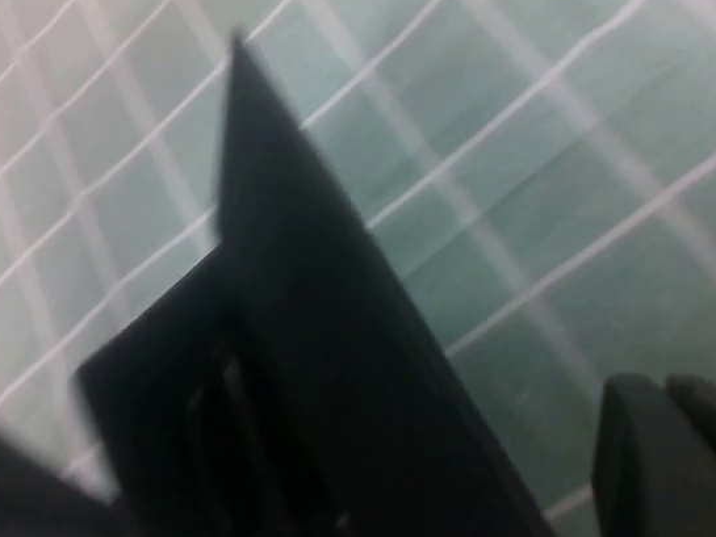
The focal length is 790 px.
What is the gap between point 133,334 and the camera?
237 mm

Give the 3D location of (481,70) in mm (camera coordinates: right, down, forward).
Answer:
(40, -65, 264)

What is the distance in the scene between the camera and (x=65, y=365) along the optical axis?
328 mm

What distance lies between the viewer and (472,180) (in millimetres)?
254

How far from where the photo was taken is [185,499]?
221mm

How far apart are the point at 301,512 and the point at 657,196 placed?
0.422ft

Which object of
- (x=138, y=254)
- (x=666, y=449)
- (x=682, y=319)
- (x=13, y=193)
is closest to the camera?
(x=666, y=449)

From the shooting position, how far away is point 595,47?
0.24 meters

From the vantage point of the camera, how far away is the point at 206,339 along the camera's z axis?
0.763ft

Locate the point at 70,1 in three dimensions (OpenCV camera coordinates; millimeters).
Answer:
(-142, -131, 401)

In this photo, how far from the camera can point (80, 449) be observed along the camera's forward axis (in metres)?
0.31

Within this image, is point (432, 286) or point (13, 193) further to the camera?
point (13, 193)

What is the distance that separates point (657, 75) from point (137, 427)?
0.18 meters

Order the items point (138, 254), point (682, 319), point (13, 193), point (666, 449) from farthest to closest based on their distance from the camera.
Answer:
point (13, 193) > point (138, 254) > point (682, 319) > point (666, 449)

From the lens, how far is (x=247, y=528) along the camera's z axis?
0.21 meters

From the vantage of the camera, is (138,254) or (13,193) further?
(13,193)

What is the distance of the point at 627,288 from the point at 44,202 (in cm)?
26.5

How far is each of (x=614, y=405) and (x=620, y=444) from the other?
0.01 m

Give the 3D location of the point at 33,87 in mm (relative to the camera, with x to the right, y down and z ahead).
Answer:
(-159, -89, 397)

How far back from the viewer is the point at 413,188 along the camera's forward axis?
265mm

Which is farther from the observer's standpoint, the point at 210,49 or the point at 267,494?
the point at 210,49

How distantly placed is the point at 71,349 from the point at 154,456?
0.12 meters

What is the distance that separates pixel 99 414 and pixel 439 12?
0.17m
